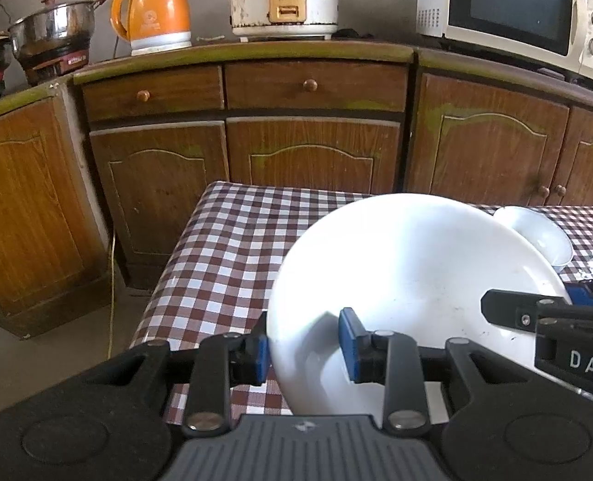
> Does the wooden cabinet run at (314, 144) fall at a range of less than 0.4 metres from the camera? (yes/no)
no
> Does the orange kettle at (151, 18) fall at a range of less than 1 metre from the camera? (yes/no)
yes
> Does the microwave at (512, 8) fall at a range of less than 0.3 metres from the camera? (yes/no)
no
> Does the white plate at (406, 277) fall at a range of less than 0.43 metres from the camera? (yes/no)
yes
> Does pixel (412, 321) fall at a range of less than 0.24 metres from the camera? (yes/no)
yes
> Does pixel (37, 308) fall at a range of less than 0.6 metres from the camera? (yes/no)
no
